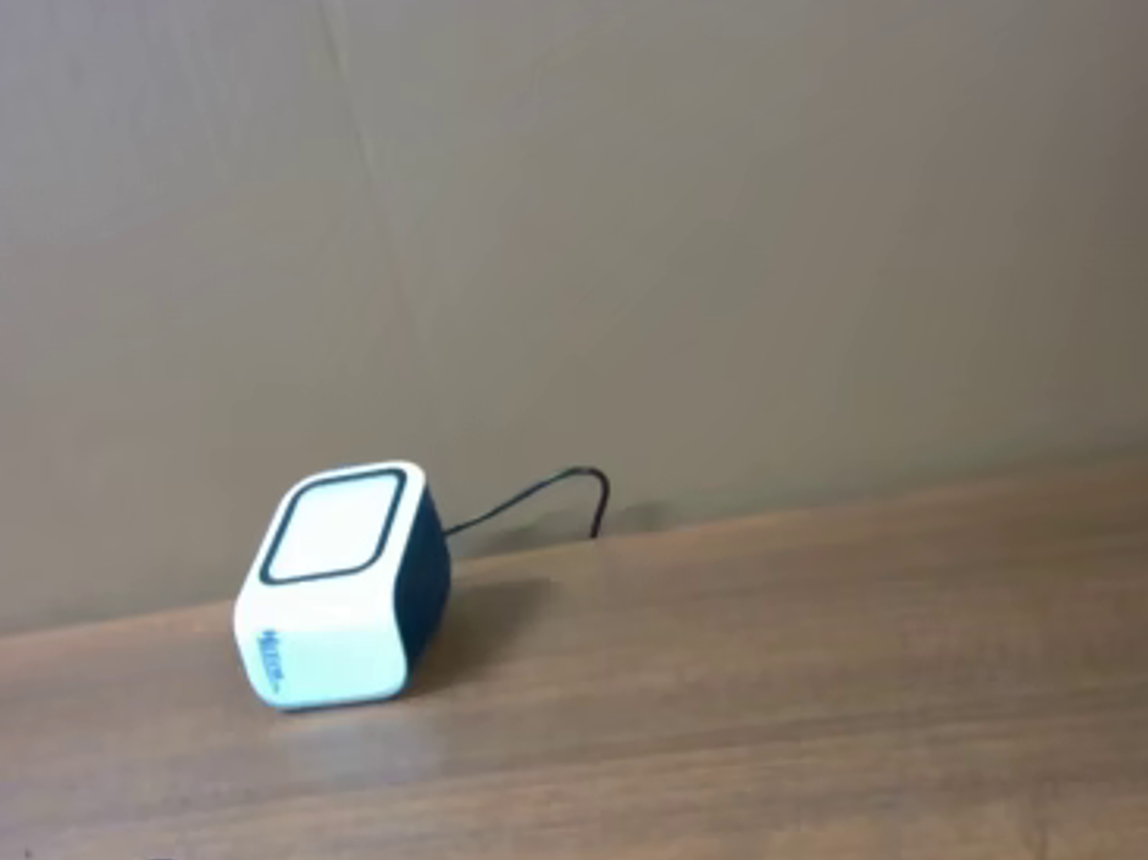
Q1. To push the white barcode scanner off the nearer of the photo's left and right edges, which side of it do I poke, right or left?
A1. Right.

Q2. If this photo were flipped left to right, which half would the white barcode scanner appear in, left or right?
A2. Right.

